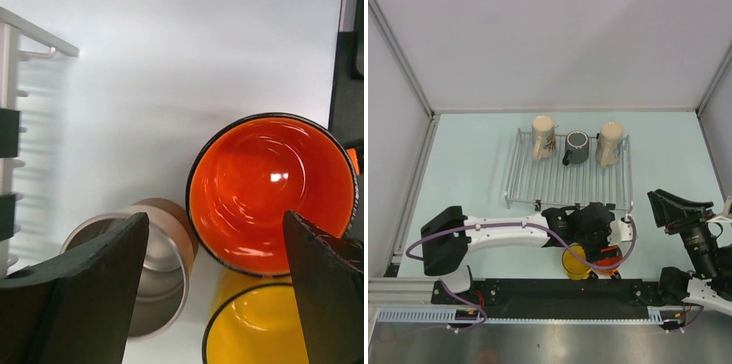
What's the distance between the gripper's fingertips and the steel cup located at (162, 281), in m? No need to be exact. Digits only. 0.11
